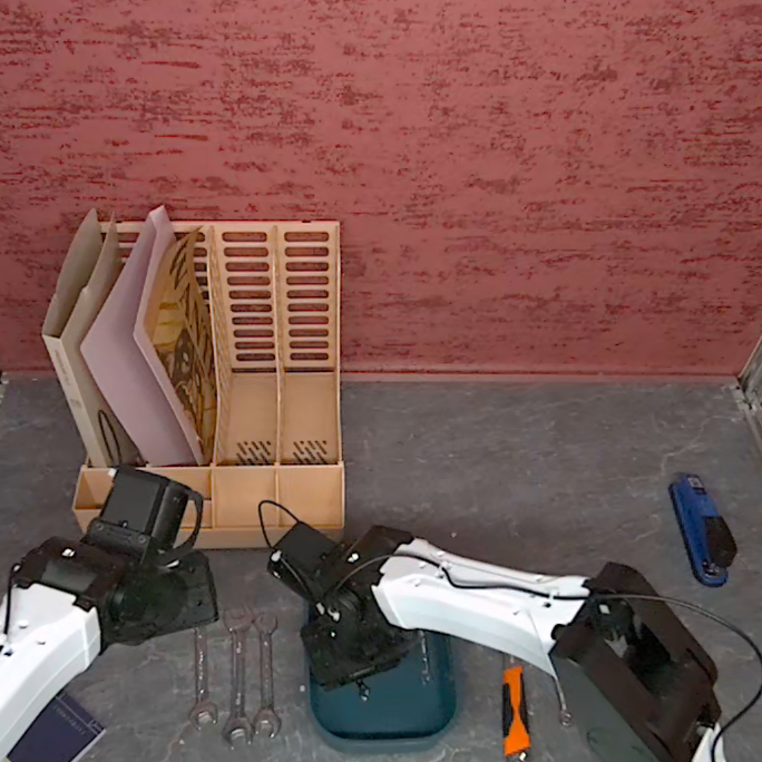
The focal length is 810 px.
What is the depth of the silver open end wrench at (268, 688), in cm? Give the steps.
Opposite edges: (268, 638), (268, 738)
True size ≈ 11.2 cm
Size in the image = 738 - 638 = 100 px
Depth = focal length · true size / size in the image = 810 · 11.2 / 100 = 90.7 cm
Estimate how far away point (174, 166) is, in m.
0.990
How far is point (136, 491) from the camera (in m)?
0.653
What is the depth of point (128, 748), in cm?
87.9
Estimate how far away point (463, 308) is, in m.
1.167
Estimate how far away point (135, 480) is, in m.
0.656
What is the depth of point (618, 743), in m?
0.544
